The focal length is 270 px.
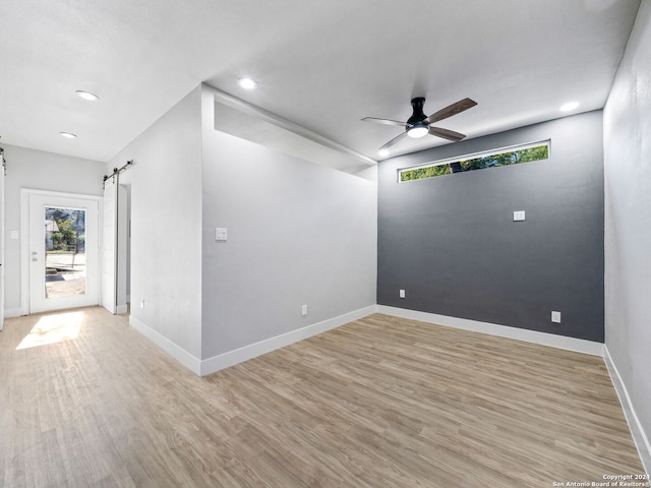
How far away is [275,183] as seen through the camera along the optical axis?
329cm

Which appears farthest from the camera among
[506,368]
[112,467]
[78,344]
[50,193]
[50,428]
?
[50,193]

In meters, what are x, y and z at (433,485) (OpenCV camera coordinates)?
(0.57, 1.27, 1.44)

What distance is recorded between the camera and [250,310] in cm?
305

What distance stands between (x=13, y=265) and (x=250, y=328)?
177 inches

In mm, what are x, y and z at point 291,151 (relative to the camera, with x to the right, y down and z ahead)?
(-563, -1520, 4520)

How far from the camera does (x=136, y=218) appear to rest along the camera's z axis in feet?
12.8

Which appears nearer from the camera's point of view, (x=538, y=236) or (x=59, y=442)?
(x=59, y=442)

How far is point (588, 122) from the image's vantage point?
10.5ft

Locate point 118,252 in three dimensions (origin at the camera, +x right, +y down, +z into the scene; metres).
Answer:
(-3.55, 0.15, 4.70)

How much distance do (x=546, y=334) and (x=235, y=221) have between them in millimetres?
4018

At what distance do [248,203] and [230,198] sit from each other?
224mm

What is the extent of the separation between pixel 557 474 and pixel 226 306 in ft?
8.92

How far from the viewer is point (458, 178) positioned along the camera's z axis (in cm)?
415

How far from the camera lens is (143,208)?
3.72 m

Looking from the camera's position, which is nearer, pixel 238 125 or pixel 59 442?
pixel 59 442

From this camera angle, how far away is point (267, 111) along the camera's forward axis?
3.24 m

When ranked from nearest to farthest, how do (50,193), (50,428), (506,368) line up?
(50,428) < (506,368) < (50,193)

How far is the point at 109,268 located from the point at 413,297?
5.37 meters

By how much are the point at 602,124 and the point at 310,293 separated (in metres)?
3.97

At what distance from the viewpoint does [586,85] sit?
8.72 ft

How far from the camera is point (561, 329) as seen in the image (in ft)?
11.0

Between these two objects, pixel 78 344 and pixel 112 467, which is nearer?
pixel 112 467
